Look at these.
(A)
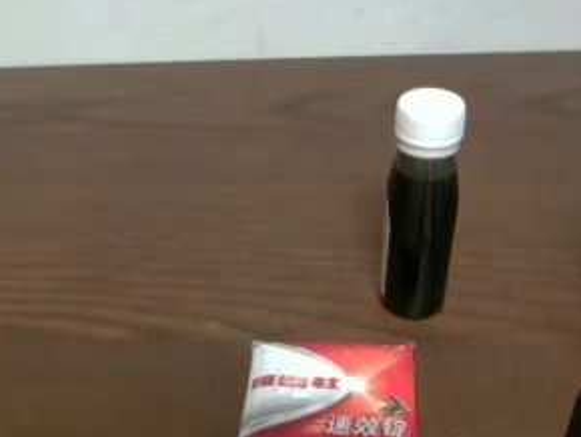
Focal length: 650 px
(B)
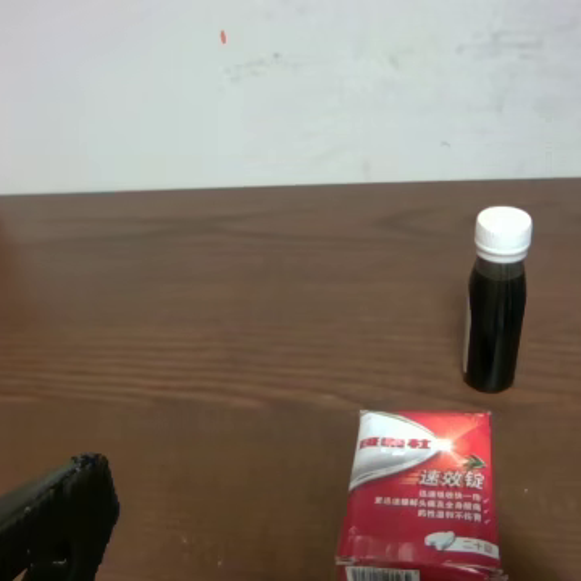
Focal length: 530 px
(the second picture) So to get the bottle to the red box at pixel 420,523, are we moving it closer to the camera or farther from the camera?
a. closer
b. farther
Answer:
a
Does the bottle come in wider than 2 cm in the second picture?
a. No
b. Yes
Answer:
b
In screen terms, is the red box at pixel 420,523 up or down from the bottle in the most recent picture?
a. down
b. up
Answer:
a
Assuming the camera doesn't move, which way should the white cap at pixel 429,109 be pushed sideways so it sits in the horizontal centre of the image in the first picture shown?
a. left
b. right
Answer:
a
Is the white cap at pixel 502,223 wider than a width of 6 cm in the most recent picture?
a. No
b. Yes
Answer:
a
